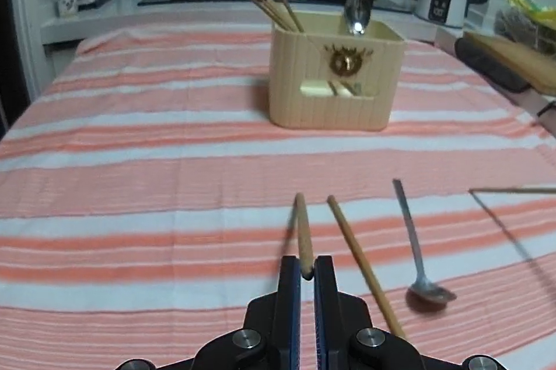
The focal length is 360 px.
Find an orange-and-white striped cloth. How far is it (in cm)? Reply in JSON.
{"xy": [123, 227], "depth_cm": 29.6}
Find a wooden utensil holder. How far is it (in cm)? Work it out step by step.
Position in the image: (330, 77)
Edges: (269, 68), (398, 75)
Size in the image = sqrt((398 - 269)^2 + (75 - 68)^2) = 129 px
True size: about 16.0 cm
Distance from the camera = focal length * true size / size in the image = 360 * 16.0 / 129 = 44.7 cm
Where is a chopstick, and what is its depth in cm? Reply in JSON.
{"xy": [369, 272], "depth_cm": 28.2}
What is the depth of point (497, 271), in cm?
29.3
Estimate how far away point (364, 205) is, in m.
0.35
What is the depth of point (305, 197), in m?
0.35
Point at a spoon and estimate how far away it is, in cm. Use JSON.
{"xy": [421, 288], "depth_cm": 26.7}
